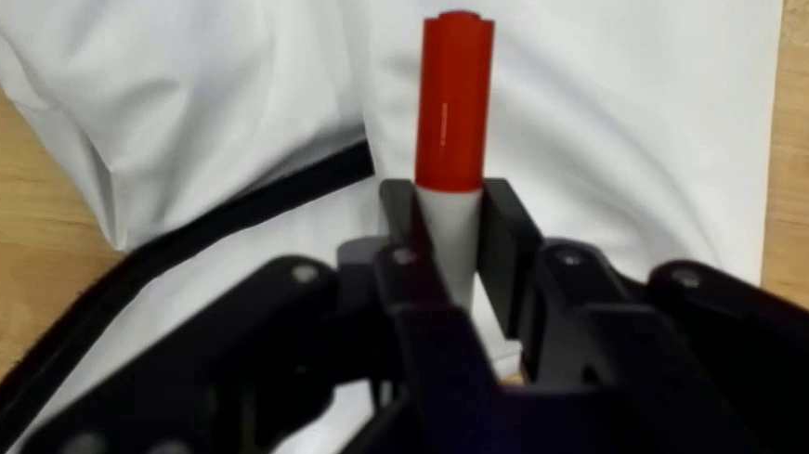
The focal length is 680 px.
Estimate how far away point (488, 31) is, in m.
0.154
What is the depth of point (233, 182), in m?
0.260
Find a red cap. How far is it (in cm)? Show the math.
Location: (458, 35)
Opposite edges: (446, 191), (460, 11)
Span in pixels = √((460 - 446)² + (191 - 11)²) = 181 px
Physical span ≈ 4.1 cm
Distance from the camera = focal length · physical span / span in pixels = 680 · 4.1 / 181 = 15.4 cm
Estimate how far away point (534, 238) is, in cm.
13.9
